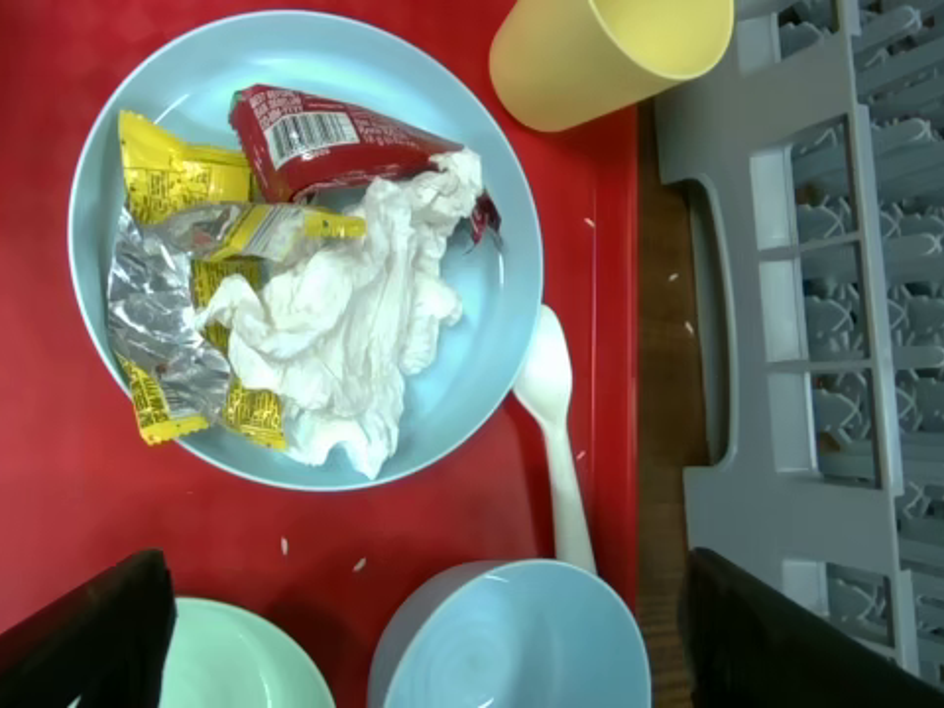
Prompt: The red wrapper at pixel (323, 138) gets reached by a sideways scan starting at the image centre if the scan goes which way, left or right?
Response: left

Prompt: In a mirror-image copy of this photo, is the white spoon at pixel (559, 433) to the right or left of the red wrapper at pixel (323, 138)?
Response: left

